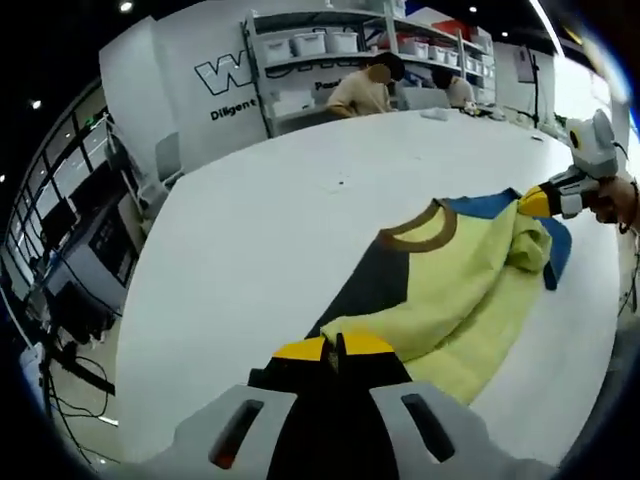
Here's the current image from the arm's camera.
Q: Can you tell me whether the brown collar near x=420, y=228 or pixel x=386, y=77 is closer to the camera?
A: The brown collar near x=420, y=228
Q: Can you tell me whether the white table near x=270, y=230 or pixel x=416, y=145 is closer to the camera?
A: The white table near x=270, y=230
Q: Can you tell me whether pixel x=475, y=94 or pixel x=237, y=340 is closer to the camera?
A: Pixel x=237, y=340
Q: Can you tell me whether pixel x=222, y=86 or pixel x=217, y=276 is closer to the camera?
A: Pixel x=217, y=276
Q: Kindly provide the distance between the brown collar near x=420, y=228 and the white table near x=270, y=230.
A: Approx. 22.6cm
